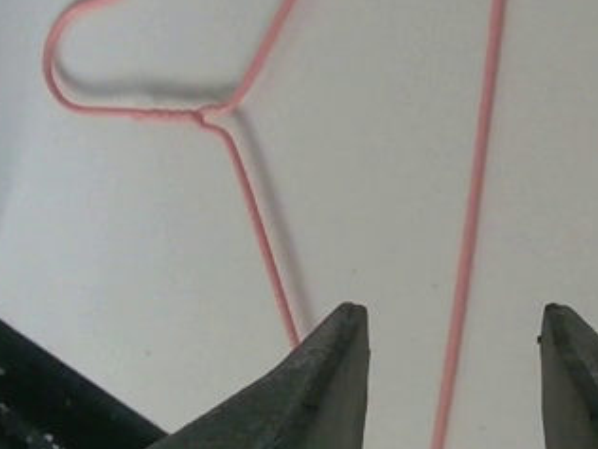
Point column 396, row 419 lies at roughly 35.7 cm from the camera.
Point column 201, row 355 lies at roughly 40.0 cm from the camera.
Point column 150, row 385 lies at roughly 41.6 cm from the camera.
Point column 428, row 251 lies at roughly 34.1 cm from the camera.
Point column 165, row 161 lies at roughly 39.6 cm from the camera.
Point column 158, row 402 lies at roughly 41.5 cm from the camera.
